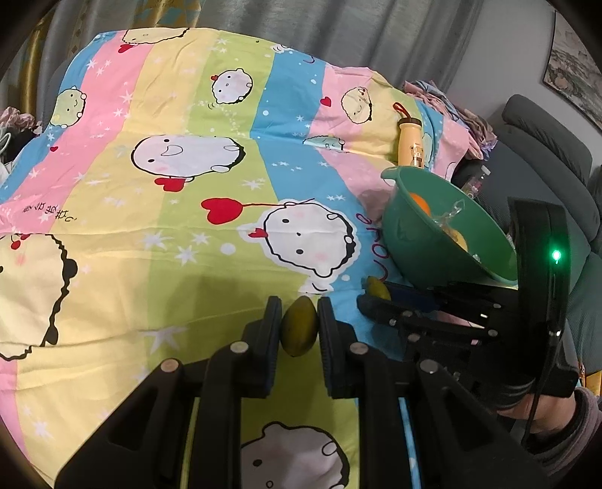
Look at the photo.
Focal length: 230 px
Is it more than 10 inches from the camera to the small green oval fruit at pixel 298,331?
no

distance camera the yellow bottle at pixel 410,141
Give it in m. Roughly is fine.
That's 0.48 meters.

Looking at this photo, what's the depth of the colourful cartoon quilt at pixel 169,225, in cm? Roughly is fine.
Its depth is about 18 centimeters.

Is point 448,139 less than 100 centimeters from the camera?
yes

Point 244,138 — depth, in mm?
Somewhere near 365 millimeters.

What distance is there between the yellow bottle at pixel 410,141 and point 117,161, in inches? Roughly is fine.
I'd say 23 inches.

